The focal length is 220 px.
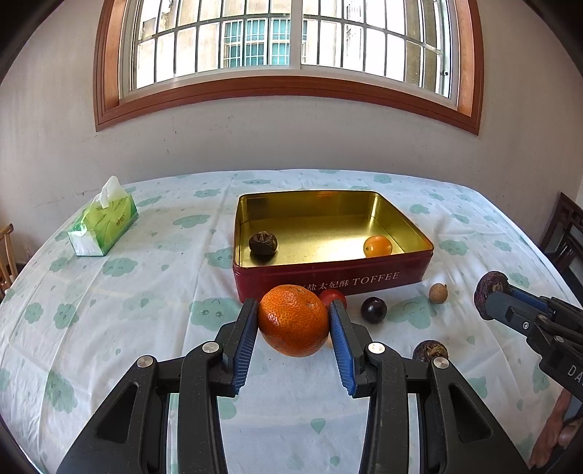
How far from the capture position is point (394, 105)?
594mm

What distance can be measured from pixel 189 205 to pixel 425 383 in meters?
0.470

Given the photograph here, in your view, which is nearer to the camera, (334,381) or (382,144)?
(334,381)

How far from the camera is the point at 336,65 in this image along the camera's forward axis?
2.253ft

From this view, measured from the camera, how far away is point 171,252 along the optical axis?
11.74 inches

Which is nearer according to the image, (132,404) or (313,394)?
(132,404)

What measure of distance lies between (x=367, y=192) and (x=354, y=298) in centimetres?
21.1

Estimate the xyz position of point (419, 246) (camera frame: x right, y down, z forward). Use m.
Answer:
(0.172, -0.001, 0.271)

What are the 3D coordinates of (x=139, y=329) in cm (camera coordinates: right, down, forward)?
(-16.6, 8.9, 18.9)

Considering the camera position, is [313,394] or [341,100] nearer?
[313,394]

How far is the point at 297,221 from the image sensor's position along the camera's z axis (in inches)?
14.75

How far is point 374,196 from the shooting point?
1.225ft

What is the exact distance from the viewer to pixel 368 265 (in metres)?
0.224

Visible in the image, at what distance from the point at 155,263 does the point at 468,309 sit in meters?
0.430

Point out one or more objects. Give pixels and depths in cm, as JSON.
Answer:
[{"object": "small orange", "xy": [378, 246], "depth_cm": 27.7}, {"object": "green tissue box", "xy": [104, 222], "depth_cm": 28.1}, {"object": "dark round fruit", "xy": [374, 310], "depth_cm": 20.7}, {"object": "red toffee tin", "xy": [328, 281], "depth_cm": 22.8}]

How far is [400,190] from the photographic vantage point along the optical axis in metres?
0.535

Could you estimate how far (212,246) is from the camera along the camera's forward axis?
315mm

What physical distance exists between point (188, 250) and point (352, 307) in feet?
0.783
